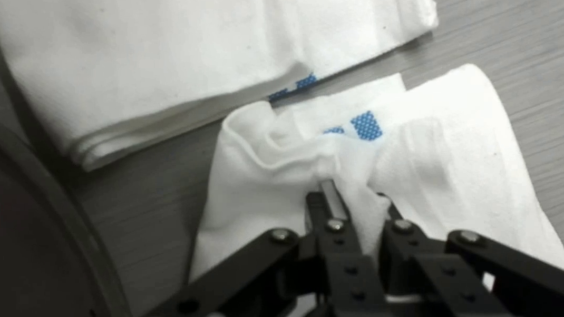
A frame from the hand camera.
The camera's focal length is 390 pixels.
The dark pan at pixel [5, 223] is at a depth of 194 millimetres.
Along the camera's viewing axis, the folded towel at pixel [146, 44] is 166 millimetres out.
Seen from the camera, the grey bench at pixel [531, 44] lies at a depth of 190 millimetres.
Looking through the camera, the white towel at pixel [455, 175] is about 174 millimetres away.
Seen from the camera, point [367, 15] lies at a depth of 182 millimetres.
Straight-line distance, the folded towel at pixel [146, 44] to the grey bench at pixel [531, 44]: 180 millimetres.
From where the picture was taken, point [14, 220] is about 194 millimetres away.
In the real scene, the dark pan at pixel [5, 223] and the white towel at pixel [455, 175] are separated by 221 millimetres, point to point.
